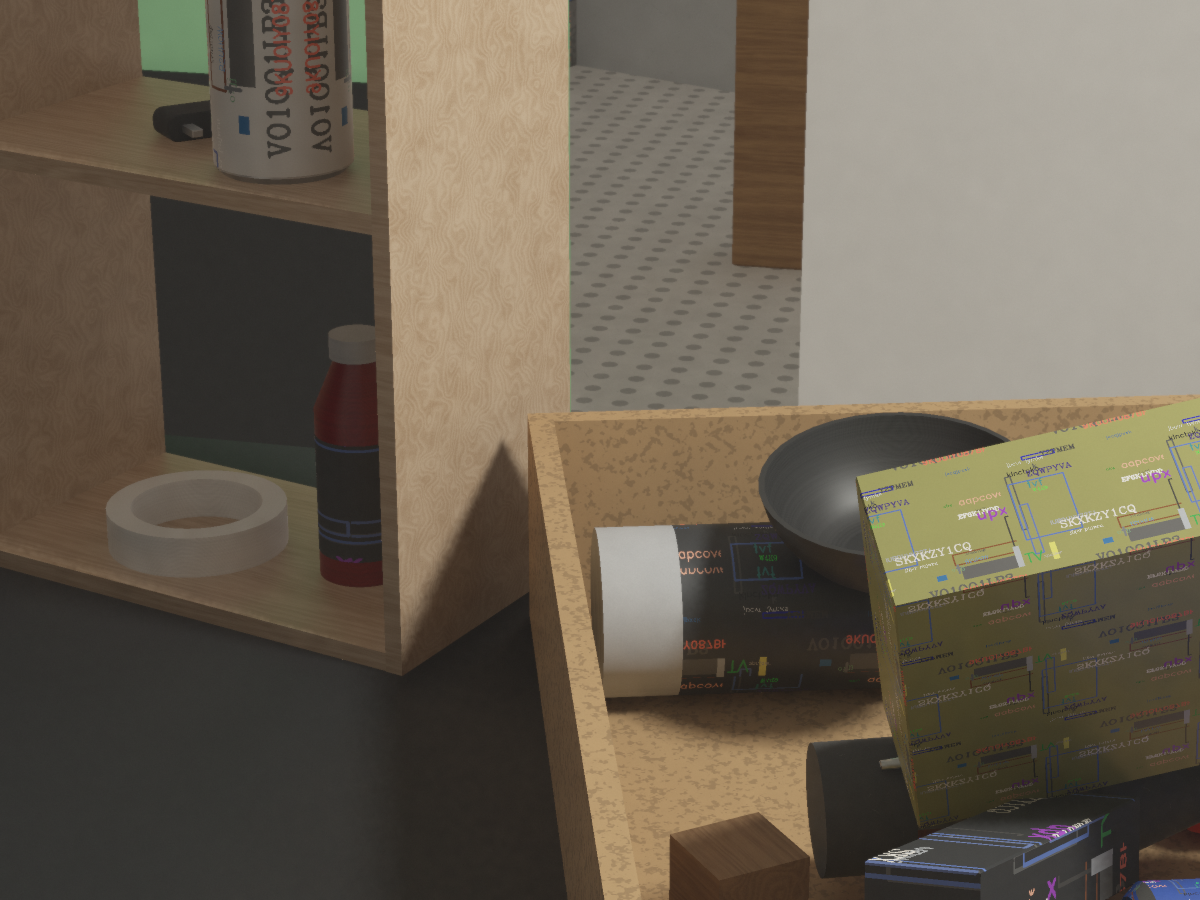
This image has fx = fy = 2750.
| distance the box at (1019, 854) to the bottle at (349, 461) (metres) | 0.58 |
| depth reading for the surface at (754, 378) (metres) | 3.68 |
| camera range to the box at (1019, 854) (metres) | 1.04 |
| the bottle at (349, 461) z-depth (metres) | 1.52 |
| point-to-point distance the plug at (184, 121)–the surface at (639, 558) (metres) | 0.36 |
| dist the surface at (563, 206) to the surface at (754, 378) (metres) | 2.17 |
